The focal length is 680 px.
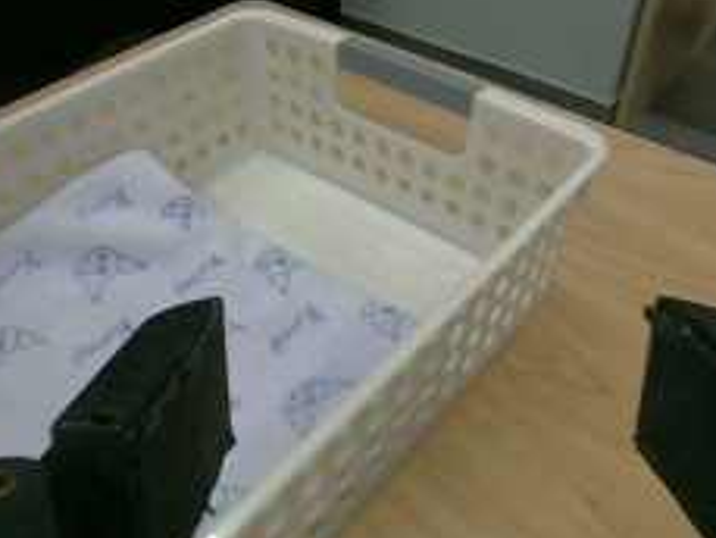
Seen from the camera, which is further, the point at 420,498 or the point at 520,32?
the point at 520,32

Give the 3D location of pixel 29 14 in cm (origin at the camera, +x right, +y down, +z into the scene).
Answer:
(-47.6, -37.0, 101.5)

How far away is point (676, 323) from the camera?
8.7cm

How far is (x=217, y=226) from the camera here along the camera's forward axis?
1.035 ft

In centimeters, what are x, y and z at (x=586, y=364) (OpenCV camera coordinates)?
(9.8, 4.1, 28.8)

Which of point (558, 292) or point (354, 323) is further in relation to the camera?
point (558, 292)

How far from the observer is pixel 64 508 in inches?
2.63

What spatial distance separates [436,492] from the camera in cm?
24.7

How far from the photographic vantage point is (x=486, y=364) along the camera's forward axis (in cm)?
28.8

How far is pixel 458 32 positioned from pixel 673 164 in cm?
116.2

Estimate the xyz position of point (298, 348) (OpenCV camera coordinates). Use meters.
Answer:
(-0.023, 0.031, 0.262)

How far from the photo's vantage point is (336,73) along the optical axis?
0.34 metres

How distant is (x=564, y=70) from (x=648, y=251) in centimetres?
116.0

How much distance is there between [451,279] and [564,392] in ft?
0.25

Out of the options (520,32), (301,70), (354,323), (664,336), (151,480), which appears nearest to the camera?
(151,480)

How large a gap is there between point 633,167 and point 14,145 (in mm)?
319

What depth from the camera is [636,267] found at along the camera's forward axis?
330 mm

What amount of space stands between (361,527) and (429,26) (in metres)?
1.41

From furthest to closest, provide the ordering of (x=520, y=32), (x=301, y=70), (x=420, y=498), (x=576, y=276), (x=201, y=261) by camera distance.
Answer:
(x=520, y=32) > (x=301, y=70) > (x=576, y=276) > (x=201, y=261) > (x=420, y=498)

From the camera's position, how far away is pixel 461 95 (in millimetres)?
298

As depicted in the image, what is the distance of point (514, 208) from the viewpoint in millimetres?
305

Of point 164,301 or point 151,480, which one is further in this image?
point 164,301

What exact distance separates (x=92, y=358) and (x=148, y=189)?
0.09m
